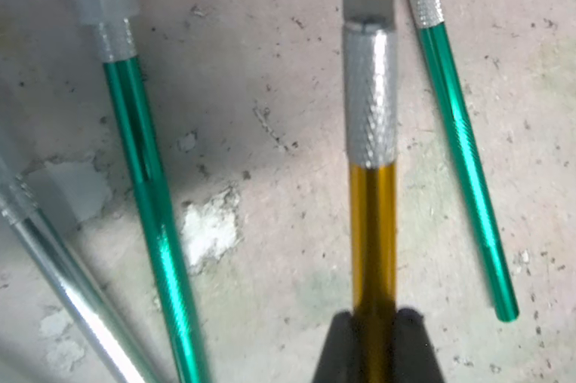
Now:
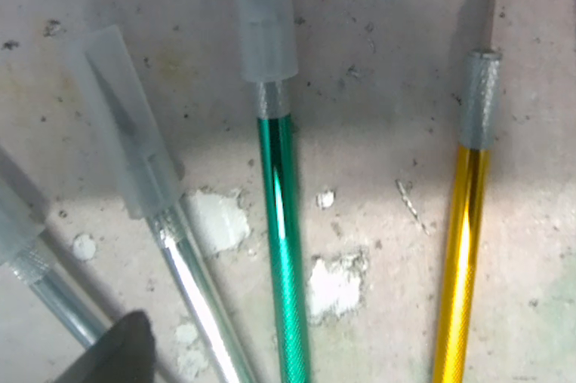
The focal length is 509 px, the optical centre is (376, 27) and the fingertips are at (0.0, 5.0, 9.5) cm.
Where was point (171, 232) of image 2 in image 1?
[22, 205]
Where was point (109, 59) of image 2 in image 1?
out of view
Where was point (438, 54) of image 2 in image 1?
out of view
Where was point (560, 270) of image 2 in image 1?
[410, 160]
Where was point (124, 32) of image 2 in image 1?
out of view
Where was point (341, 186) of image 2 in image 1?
[201, 126]
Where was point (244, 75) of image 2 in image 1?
[83, 20]
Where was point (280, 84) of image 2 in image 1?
[123, 23]
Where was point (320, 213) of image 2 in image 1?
[184, 157]
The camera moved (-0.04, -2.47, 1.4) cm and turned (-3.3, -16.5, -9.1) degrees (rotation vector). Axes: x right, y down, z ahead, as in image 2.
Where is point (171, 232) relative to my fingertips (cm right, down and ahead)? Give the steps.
Match in image 1: (22, 205)
Lens distortion: small
With the camera's turn undone = (22, 205) rotated by (3.3, 16.5, 9.1) degrees = (193, 112)
Disparity in y = 112 - 232 = -120 px
Pixels from centre = 112 - 27 = 85 px
Depth = (focal length × move down - pixels from centre × move ahead) / disparity = (509 × (-2.47) - 85 × 1.4) / (-120) = (-1257.23 - 119) / (-120) = -1376.23 / (-120) = 11.5 cm
Right of the camera ≈ -4.6 cm
Down from the camera ≈ 4.3 cm
From the fingertips = (right, down, depth) - fingertips = (-4.6, 4.3, 11.5) - (0.0, 5.0, 9.5) = (-4.6, -0.7, 2.0) cm
Between the fingers? no
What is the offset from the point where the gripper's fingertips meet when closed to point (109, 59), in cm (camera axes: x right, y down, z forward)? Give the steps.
Match in image 1: out of view, so can't triangulate
Estimated depth ≈ 11.1 cm
Right of the camera = (x - centre x) × depth / focal length = (109 - 376) × 11.1 / 509 = -5.8 cm
Down from the camera = (y - centre y) × depth / focal length = (59 - 27) × 11.1 / 509 = 0.7 cm
From the fingertips = (right, down, depth) - fingertips = (-5.8, 0.7, 11.1) - (0.0, 5.0, 9.5) = (-5.8, -4.3, 1.6) cm
Between the fingers? no
